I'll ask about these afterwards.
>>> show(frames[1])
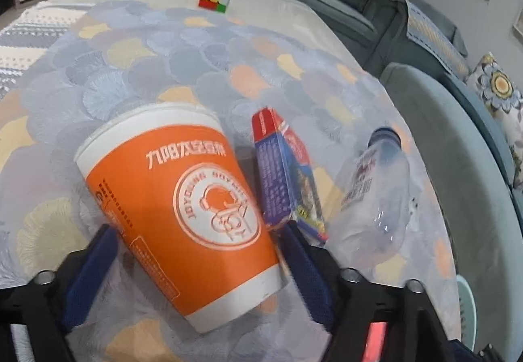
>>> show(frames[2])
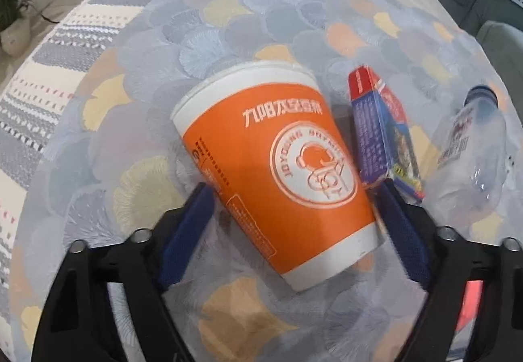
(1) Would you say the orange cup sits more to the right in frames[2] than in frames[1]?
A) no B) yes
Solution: B) yes
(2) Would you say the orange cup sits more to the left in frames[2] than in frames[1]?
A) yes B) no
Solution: B) no
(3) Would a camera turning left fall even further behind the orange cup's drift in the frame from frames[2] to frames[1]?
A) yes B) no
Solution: B) no
